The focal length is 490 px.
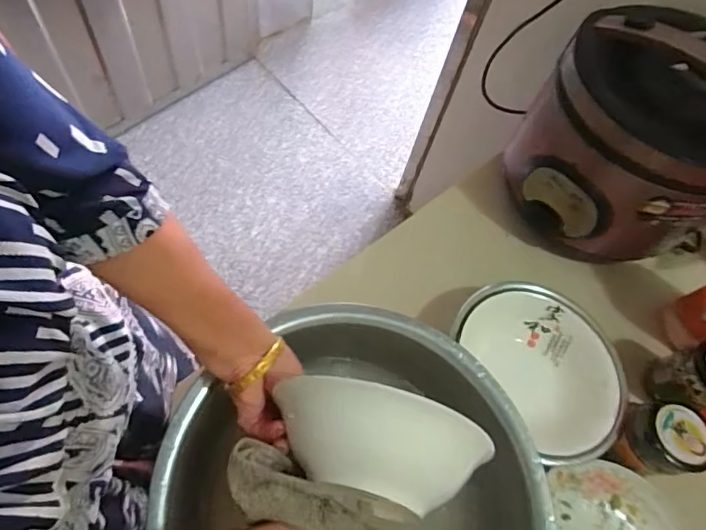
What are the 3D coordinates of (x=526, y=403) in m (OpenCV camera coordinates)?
(0.201, 0.158, 0.622)

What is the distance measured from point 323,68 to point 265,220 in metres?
0.617

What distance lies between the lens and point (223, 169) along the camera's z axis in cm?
134.7

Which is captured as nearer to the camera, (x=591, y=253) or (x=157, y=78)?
(x=591, y=253)

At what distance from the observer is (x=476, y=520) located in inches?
21.75

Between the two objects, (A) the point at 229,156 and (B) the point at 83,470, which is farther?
(A) the point at 229,156

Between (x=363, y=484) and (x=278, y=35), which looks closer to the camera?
(x=363, y=484)

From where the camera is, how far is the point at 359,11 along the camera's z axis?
1.661 m

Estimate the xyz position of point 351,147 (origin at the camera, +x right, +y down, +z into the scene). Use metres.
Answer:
(-0.009, -0.361, 1.447)

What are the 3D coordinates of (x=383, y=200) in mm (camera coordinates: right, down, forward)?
(81, -191, 1384)

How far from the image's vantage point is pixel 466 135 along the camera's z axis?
3.682 feet

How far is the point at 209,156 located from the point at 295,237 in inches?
13.95

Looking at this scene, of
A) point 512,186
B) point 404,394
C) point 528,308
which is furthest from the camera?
point 512,186

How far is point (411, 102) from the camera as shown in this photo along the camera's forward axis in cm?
154.2

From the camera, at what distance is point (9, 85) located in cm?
23.4

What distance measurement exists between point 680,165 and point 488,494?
1.289ft

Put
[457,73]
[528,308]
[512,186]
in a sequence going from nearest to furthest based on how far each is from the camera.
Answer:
[528,308] → [512,186] → [457,73]

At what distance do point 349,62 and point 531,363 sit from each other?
1.286m

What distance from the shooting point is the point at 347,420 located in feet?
1.170

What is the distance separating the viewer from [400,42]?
1.683 metres

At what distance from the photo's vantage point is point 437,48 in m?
1.645

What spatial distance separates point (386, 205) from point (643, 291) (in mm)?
755

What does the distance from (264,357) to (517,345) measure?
1.125 feet
